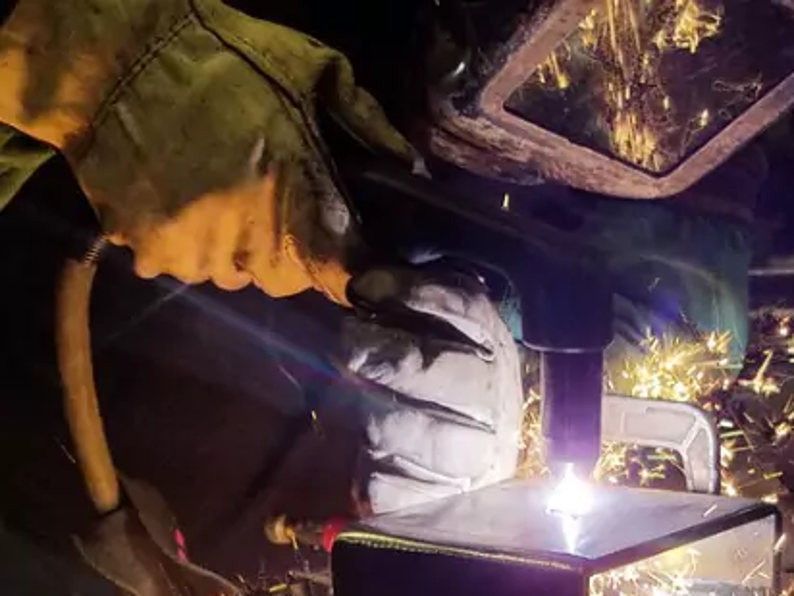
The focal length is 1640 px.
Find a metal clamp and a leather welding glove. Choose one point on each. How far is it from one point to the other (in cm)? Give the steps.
Metal clamp: at (667, 434), depth ≈ 86.6 cm
Leather welding glove: at (434, 386), depth ≈ 94.3 cm
Difference across the image ≈ 12.7 cm
Depth difference = 94.3 - 86.6 = 7.7 cm
Total distance = √(difference across the image² + depth difference²) = √(12.7² + 7.7²) = 14.9 cm
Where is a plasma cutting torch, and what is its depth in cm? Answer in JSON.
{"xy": [534, 280], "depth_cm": 74.0}
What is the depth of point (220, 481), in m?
1.119
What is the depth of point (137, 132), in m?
0.778
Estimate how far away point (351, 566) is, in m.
0.770
